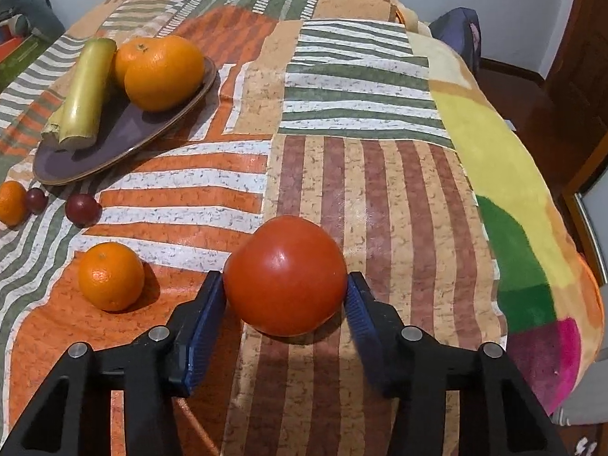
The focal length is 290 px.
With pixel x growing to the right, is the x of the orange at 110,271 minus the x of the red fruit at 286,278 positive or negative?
negative
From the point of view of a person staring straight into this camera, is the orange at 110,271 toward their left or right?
right
